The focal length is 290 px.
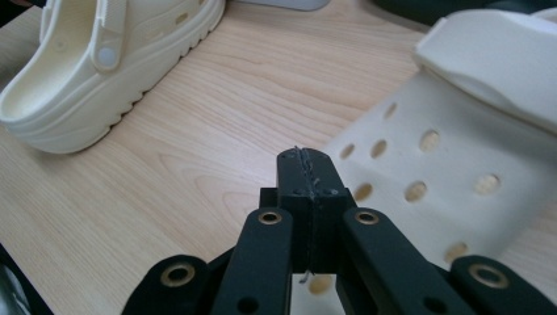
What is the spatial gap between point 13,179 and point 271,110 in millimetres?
251

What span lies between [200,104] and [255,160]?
8.9 centimetres

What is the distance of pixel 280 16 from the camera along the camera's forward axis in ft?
1.047

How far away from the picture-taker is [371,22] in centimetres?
28.3

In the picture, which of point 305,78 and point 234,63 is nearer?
point 305,78

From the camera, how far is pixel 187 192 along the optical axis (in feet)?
0.722

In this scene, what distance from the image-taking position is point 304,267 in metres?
0.080

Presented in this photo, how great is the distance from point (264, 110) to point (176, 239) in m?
0.125

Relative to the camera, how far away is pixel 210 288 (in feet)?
0.189

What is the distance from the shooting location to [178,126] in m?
0.259

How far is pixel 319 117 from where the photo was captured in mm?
233

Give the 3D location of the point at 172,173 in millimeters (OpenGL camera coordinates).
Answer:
(-86, -14, -232)

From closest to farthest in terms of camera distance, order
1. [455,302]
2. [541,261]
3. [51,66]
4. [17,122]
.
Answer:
[455,302] → [541,261] → [17,122] → [51,66]

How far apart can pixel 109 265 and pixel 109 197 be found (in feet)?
0.188

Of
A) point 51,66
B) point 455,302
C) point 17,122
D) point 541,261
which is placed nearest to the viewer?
point 455,302

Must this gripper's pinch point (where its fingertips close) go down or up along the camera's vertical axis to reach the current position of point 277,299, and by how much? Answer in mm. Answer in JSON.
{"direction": "down", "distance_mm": 18}

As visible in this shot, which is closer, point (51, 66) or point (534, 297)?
point (534, 297)

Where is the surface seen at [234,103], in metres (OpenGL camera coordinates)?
(-0.040, 0.050, -0.261)

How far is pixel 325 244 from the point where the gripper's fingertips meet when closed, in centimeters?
3.8

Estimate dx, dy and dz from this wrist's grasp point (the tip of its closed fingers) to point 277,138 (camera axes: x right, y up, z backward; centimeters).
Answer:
(-0.9, 2.2, -11.8)

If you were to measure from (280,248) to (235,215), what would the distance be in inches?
5.72

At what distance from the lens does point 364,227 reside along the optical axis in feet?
0.225

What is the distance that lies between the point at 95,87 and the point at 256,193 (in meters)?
0.174

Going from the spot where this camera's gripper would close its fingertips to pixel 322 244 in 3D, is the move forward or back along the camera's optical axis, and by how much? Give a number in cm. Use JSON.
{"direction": "back", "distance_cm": 3.4}

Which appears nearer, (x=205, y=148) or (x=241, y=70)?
(x=205, y=148)

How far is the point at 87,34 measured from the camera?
29.1 cm

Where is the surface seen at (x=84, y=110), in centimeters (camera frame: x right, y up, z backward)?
(-16.8, 4.0, -24.7)
